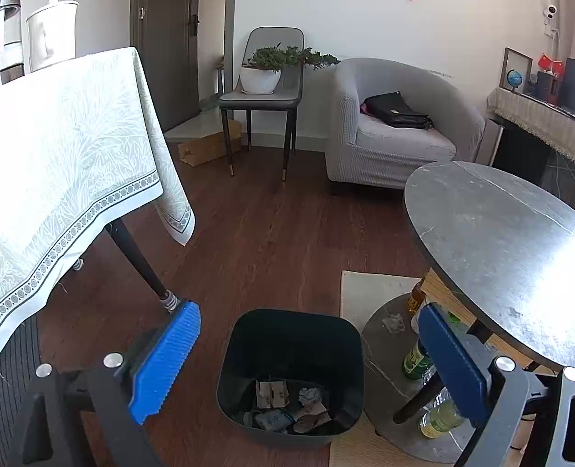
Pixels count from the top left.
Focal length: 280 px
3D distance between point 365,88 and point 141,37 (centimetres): 176
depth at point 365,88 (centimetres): 136
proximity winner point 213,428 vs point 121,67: point 121,67
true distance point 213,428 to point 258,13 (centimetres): 198
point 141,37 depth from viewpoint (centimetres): 155
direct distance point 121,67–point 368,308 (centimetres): 88
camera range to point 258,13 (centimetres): 133
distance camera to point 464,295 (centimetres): 22
